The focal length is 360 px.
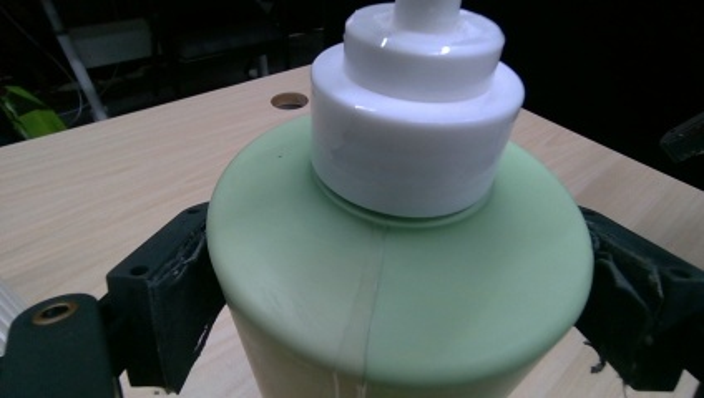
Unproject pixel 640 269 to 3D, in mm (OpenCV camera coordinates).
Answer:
(54, 13, 67)

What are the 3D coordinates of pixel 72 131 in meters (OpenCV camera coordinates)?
(-0.323, -0.078, 0.413)

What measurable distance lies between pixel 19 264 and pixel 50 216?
0.174 feet

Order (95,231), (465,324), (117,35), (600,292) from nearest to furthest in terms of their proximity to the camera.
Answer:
(465,324)
(600,292)
(95,231)
(117,35)

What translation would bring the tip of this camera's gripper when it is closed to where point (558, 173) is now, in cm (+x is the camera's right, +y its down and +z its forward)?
(21.4, -3.6, 27.4)

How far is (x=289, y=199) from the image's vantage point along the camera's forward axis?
0.07m

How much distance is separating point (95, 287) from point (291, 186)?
269 mm

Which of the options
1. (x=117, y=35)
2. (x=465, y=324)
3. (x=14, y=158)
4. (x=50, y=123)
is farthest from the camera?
(x=117, y=35)

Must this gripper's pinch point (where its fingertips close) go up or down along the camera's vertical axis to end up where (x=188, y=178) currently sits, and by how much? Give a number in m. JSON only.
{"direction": "up", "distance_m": 0.028}

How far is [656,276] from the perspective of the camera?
0.06 metres

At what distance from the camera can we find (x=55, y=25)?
124.1cm

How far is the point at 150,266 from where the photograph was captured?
0.06 meters

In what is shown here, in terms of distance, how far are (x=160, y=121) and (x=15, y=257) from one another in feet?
0.69

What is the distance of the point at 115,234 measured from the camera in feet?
0.98

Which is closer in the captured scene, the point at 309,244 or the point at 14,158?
the point at 309,244

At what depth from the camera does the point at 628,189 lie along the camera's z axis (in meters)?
0.37

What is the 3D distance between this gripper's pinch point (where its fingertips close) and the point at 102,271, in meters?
0.26

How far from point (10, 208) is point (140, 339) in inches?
14.49

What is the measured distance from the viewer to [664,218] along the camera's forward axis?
0.34m

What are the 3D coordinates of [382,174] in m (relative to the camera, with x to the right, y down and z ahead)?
(0.005, -0.004, 0.056)

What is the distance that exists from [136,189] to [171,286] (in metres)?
0.33

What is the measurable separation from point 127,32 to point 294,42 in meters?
1.02

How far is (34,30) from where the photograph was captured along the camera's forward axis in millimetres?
1443

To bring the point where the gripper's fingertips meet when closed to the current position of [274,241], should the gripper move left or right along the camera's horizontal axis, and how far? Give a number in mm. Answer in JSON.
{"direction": "left", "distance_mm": 23}

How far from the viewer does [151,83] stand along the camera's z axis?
1824 millimetres

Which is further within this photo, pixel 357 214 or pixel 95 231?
pixel 95 231

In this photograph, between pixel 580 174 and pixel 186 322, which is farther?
pixel 580 174
